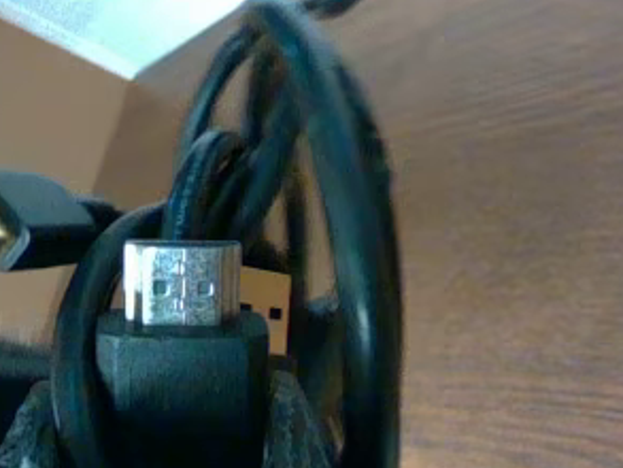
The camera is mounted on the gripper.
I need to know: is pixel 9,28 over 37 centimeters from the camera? yes
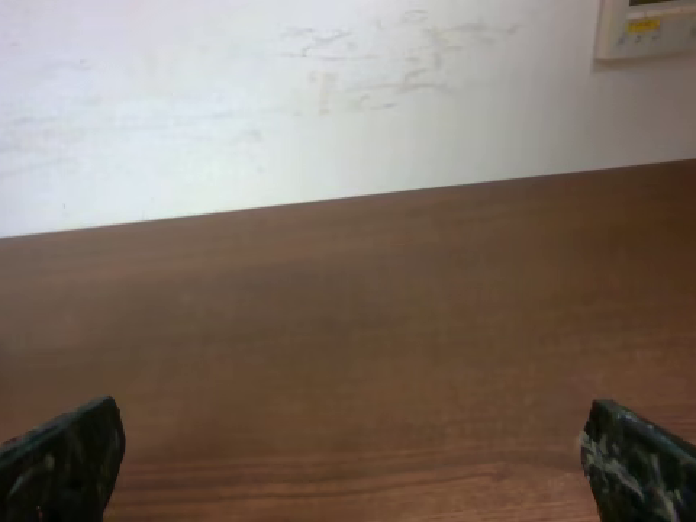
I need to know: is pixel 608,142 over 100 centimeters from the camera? no
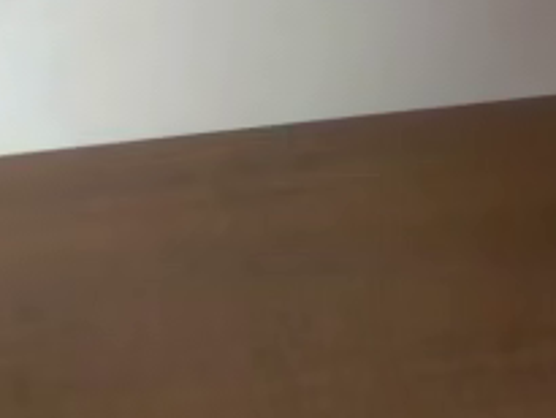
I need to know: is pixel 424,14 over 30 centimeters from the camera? yes
